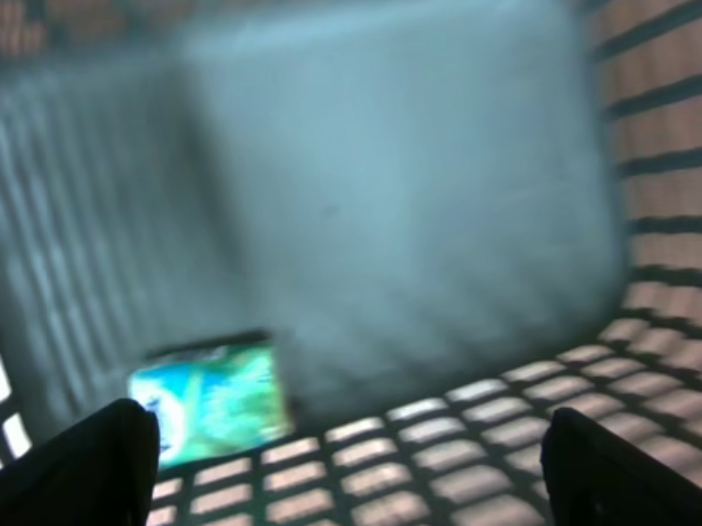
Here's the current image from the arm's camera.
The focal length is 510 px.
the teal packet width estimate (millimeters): 66
